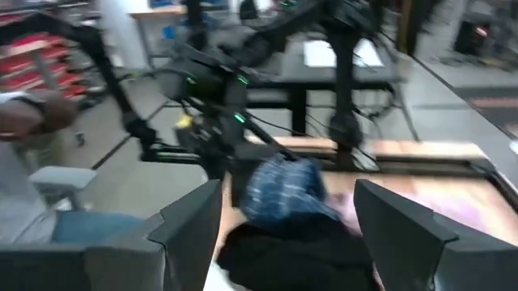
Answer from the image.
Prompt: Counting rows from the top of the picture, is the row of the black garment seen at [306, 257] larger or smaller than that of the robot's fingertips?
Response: Larger.

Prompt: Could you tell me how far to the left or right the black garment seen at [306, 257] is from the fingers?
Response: Right: 6.3 centimeters.

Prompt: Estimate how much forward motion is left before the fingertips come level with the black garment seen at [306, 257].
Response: 25.3 centimeters.

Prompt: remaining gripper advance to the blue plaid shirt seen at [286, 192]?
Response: 37.7 centimeters.

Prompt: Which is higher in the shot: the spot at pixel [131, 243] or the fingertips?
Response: The fingertips.

